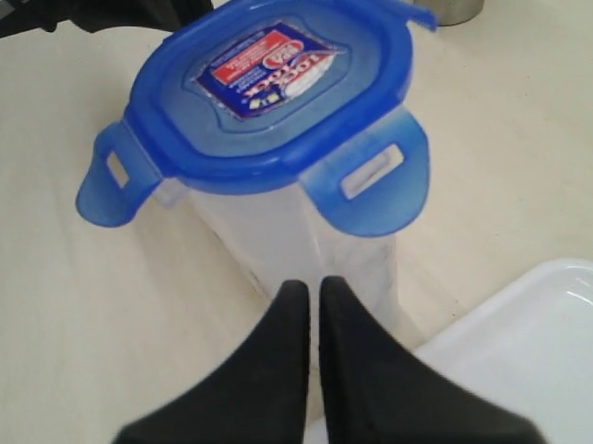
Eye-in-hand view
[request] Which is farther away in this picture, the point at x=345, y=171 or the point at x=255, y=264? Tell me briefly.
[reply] the point at x=255, y=264
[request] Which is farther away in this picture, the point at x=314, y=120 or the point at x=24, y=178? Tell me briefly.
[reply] the point at x=24, y=178
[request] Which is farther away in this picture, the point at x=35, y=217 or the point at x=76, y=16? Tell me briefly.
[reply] the point at x=35, y=217
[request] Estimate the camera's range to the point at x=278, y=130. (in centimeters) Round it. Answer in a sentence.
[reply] I'd say 12 cm.
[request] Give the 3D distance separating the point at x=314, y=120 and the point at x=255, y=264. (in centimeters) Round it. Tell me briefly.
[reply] Looks like 7 cm.
